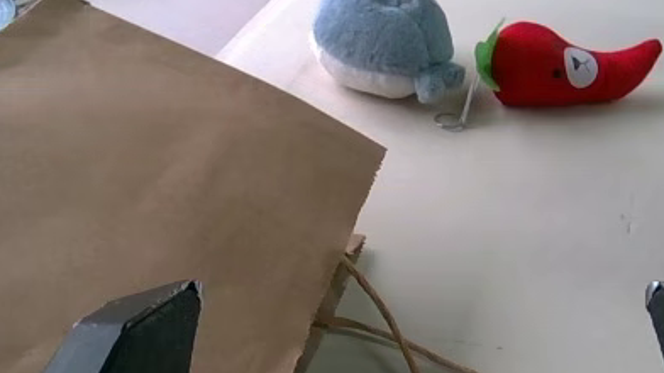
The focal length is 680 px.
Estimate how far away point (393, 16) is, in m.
0.36
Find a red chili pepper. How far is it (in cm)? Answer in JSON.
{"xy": [569, 65], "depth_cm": 37.8}
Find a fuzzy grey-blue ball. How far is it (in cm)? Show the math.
Location: (378, 31)
Endpoints: (316, 15), (455, 52)
Size in the image = √((455 − 316)² + (52 − 15)²) = 144 px
Actual size ≈ 8.1 cm
Distance from the camera = focal length × actual size / size in the image = 680 × 8.1 / 144 = 38.2 cm
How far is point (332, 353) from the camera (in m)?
0.27
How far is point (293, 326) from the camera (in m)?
0.21
